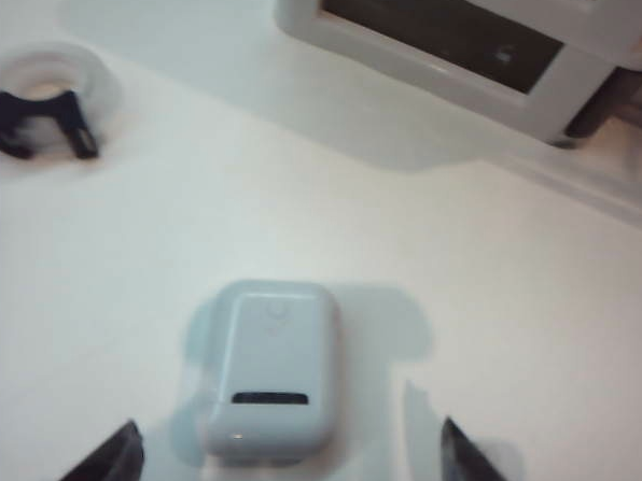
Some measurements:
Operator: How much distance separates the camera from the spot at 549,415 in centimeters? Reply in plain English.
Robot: The spot at 549,415 has a depth from the camera of 16.6 cm.
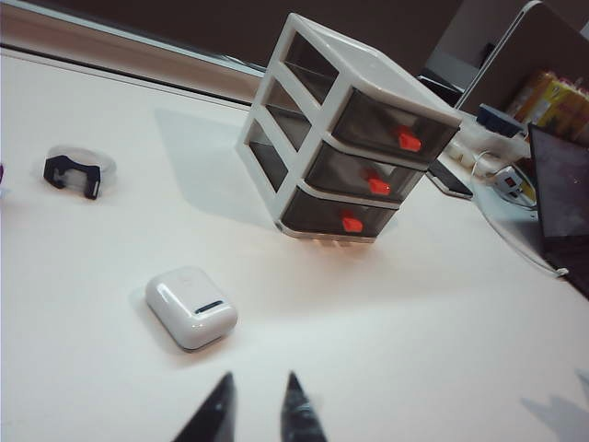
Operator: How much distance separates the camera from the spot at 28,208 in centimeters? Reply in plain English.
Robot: The spot at 28,208 has a depth from the camera of 28.2 cm.
